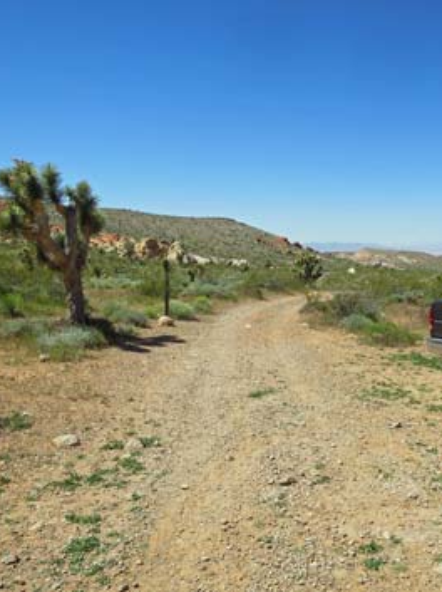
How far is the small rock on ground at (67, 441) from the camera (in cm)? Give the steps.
Edges: (52, 442), (79, 439)
True size ≈ 30.5 cm
Size in pixels = √((79 − 52)² + (442 − 439)²) = 27 px
Focal length ≈ 580 px
Distance from the camera = focal length × true size / size in pixels = 580 × 30.5 / 27 = 655.2 cm
